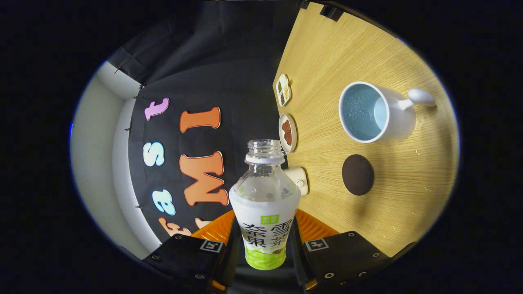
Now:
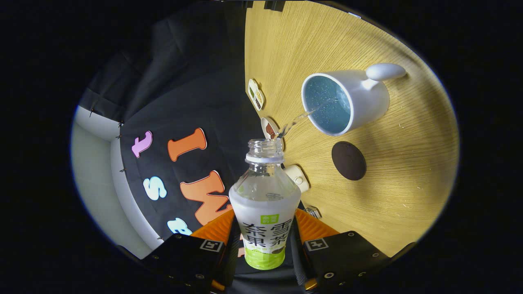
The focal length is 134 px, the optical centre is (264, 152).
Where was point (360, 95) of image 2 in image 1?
[395, 112]
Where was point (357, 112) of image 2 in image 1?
[389, 127]
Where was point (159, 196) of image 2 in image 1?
[155, 163]
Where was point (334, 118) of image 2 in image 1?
[362, 127]
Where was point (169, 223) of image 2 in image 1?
[154, 193]
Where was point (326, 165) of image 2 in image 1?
[333, 174]
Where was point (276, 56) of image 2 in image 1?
[319, 58]
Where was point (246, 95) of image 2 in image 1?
[273, 89]
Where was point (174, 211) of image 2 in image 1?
[164, 182]
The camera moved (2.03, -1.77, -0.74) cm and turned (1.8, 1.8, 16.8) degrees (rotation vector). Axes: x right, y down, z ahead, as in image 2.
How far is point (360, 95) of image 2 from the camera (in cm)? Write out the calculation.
In image 1: (395, 112)
Lens distortion: too large to triangulate
Depth ≈ 9.1 cm
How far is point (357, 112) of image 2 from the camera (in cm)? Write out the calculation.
In image 1: (389, 127)
Lens distortion: too large to triangulate
Depth ≈ 9.6 cm
